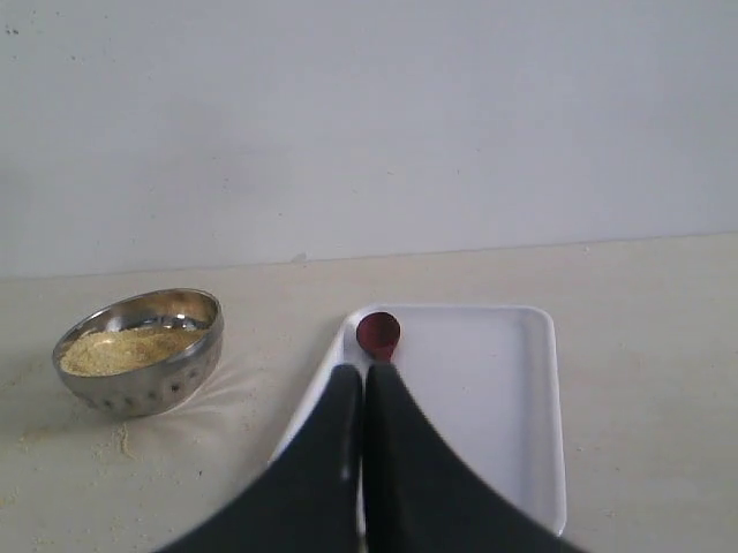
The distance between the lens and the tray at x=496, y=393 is 17.8 inches.
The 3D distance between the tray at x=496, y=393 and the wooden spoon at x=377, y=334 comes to 5.0 inches.
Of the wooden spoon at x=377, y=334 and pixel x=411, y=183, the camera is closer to the wooden spoon at x=377, y=334.
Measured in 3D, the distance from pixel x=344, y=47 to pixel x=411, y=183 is 6.6 inches.
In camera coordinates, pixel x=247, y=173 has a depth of 27.4 inches.
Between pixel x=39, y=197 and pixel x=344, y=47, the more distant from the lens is pixel x=39, y=197.
